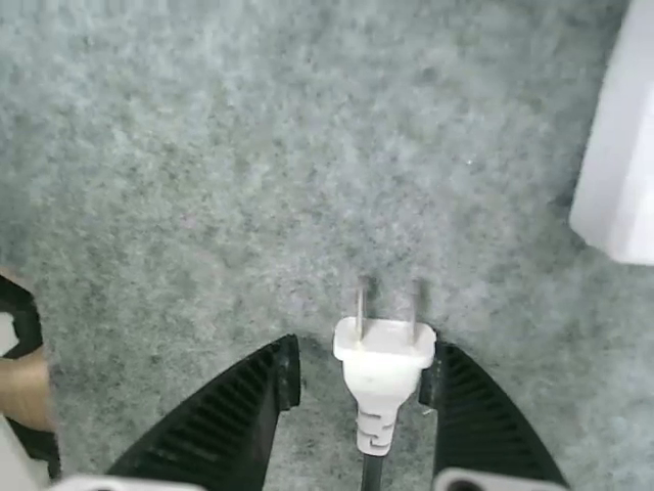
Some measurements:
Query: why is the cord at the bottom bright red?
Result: it's not red, it's dark
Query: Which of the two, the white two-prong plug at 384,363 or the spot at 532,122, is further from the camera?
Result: the white two-prong plug at 384,363
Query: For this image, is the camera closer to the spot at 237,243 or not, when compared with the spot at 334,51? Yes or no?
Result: no
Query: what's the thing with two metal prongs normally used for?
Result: connecting something to mains power
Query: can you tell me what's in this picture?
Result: a white two-prong plug sits between two black gripper fingers over a mottled grey surface, with part of a white object at the right edge.
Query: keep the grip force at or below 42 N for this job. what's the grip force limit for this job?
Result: the grip force limit is 42 N.
